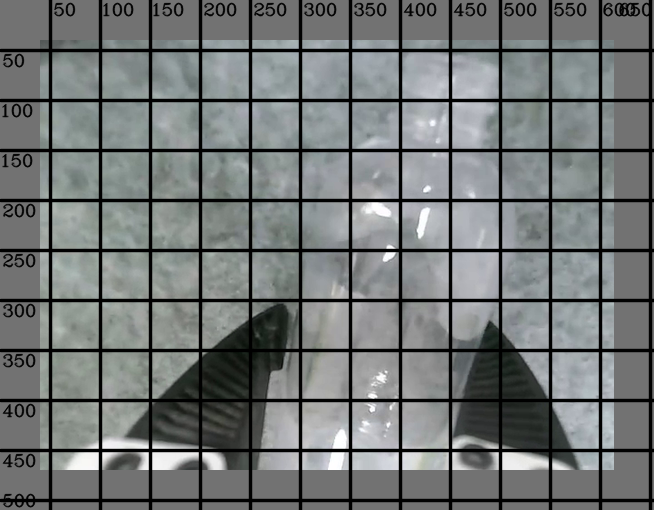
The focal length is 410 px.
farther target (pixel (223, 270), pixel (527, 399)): pixel (223, 270)
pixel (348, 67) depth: 0.096 meters
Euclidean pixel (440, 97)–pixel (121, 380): 0.122 meters
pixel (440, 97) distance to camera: 0.094 meters
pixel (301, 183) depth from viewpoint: 0.106 meters
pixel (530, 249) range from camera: 0.116 meters
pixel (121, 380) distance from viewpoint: 0.128 meters
